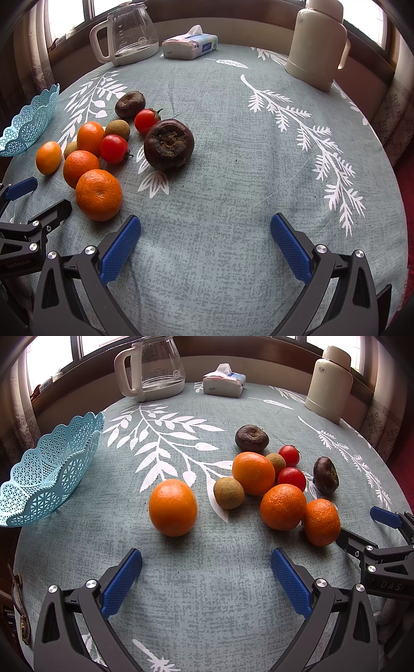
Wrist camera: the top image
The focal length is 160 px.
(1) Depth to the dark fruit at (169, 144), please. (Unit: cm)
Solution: That's 12.5 centimeters.
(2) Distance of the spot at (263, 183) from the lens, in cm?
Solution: About 12.6 centimeters.
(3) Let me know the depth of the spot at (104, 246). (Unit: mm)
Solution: Somewhere near 68 millimeters.
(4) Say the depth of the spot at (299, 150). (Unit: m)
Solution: 0.145 meters.
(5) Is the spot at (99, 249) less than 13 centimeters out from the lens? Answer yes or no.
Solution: Yes.
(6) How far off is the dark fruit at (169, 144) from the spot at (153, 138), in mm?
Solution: Best guess: 13 millimeters.
